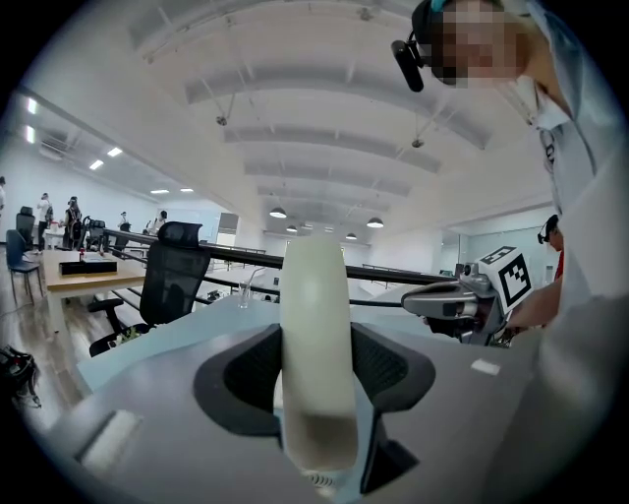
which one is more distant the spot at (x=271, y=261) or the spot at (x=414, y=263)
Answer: The spot at (x=414, y=263).
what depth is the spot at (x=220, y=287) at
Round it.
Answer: Approx. 18 ft.
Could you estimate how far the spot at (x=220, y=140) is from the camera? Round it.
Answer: Approx. 9 ft.
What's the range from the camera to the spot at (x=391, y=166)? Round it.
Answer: Approx. 10 ft.
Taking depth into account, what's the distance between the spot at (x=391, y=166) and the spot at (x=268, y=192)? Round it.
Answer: Approx. 14 ft.
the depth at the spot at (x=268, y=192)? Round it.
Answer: Approx. 17 ft.
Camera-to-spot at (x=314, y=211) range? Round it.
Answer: Approx. 19 ft.
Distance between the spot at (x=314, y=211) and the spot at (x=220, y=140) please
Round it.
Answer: Approx. 13 ft.
